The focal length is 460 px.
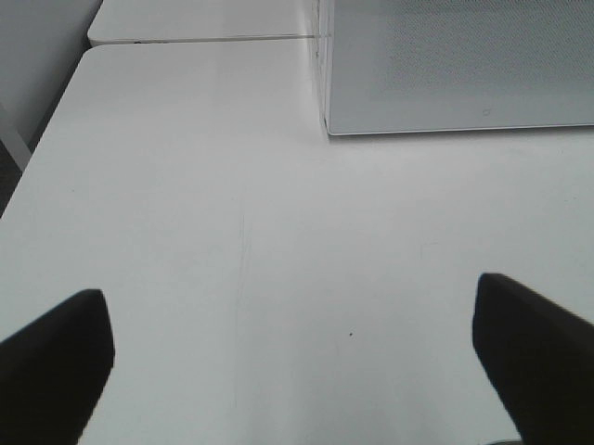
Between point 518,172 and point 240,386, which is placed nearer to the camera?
point 240,386

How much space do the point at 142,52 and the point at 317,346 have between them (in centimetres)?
54.3

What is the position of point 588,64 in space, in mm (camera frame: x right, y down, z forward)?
(302, -142, 475)

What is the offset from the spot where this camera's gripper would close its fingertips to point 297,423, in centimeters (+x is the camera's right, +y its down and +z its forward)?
(0.2, 12.9, 21.5)

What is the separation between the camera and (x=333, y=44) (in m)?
0.454

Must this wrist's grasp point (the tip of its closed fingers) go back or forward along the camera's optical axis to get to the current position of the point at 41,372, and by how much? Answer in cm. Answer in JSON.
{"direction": "back", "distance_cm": 3.0}

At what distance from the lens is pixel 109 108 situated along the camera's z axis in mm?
611

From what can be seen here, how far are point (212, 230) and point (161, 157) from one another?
0.134 m

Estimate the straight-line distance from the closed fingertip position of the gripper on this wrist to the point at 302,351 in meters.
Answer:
0.268

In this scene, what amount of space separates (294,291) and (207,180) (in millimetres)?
175

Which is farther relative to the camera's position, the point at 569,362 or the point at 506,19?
the point at 506,19

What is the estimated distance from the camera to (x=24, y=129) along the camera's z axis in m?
0.603

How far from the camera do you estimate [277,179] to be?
509 mm

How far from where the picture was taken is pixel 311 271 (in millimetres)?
426

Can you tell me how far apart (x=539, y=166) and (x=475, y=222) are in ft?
0.381

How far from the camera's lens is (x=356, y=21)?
0.428 metres

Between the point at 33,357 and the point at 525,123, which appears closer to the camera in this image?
the point at 33,357

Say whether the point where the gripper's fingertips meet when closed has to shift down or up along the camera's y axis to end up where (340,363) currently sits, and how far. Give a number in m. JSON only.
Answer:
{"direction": "down", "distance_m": 0.097}

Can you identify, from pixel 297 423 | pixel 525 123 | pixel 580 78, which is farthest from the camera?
pixel 525 123

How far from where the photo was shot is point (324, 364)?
0.365 m

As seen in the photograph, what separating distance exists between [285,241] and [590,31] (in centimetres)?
36.0

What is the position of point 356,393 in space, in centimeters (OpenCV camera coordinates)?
(4.7, 14.5, 34.9)

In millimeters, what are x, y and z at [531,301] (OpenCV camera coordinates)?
(51, 22, 100)

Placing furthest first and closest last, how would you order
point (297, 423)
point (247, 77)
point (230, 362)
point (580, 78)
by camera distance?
point (247, 77) > point (580, 78) > point (230, 362) > point (297, 423)

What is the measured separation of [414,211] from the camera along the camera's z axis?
18.45 inches

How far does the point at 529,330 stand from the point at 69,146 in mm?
572

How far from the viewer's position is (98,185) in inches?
20.15
